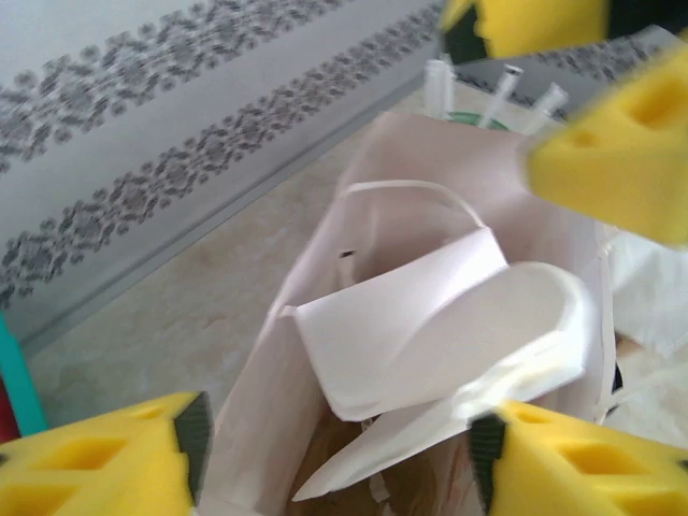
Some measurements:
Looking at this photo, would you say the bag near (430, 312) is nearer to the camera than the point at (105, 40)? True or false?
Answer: True
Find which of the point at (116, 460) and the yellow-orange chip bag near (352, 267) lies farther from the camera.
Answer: Not in this picture
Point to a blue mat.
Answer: Not in the image
